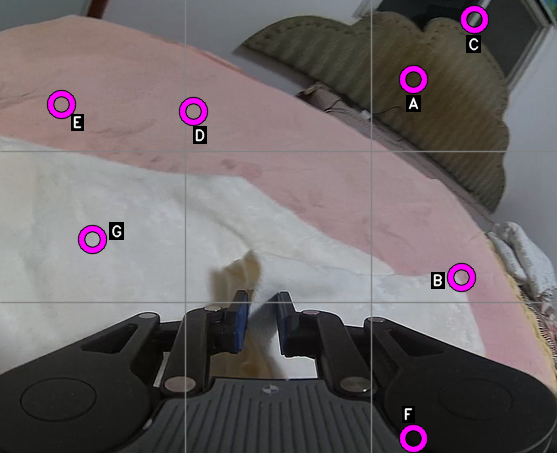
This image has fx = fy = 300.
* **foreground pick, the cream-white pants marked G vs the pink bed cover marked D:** cream-white pants
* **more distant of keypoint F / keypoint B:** keypoint B
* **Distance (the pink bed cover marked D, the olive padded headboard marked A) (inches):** 56.0
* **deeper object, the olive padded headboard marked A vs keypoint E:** olive padded headboard marked A
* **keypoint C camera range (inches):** 43.7
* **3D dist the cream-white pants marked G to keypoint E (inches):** 6.9
